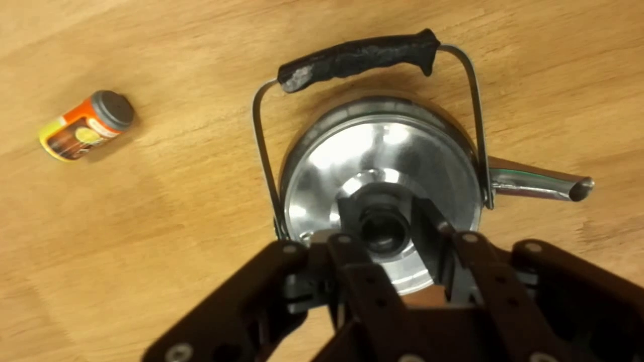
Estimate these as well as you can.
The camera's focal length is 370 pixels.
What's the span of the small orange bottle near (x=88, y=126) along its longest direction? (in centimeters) 5.9 cm.
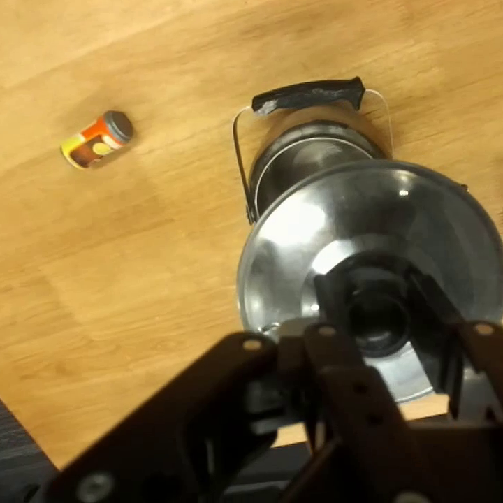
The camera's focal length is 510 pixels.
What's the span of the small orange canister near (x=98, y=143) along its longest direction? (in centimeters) 6.0 cm.
